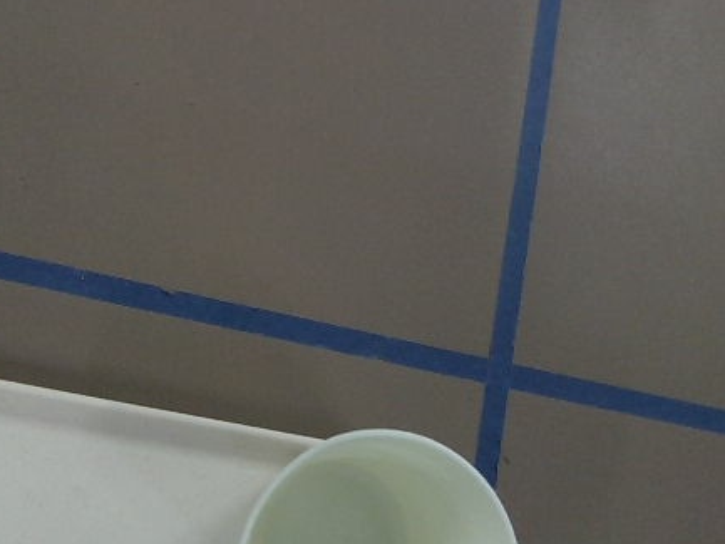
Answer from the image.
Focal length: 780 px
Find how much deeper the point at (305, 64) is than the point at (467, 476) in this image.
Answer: 4.4 centimetres
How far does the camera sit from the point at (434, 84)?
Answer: 29.8 centimetres
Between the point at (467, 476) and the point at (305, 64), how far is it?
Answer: 15.8 centimetres
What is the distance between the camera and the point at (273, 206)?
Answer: 27.8 centimetres
